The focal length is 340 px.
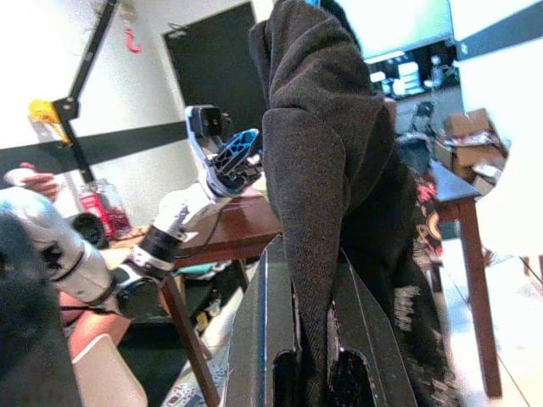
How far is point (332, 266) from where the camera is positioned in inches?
2.92

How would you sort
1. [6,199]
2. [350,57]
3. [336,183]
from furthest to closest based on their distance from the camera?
[6,199]
[350,57]
[336,183]

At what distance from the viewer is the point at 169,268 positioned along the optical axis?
0.499m

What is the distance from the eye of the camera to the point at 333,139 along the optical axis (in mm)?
92

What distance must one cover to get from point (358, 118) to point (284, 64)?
0.039 m

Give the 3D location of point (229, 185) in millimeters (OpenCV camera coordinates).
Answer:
(-57, -20, 470)

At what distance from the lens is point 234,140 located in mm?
461

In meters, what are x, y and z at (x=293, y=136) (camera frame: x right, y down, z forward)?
(0.006, -0.017, 0.089)

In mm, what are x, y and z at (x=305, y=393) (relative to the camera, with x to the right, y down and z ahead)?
(7, 38, 66)

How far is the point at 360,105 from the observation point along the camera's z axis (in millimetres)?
104

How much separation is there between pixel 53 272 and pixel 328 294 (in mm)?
407

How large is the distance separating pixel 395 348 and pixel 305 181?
0.134 feet

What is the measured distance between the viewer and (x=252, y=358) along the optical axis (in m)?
0.061

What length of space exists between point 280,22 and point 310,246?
0.373ft

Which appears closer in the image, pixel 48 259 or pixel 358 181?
pixel 358 181

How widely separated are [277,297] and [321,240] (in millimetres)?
16

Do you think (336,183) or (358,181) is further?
(358,181)

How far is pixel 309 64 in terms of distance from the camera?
12.1cm

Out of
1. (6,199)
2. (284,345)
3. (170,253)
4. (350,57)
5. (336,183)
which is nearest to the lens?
(284,345)

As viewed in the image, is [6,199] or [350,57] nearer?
[350,57]

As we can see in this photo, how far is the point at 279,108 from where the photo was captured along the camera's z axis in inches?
3.86

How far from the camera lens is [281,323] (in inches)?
2.61

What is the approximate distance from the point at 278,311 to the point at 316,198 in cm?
2.8
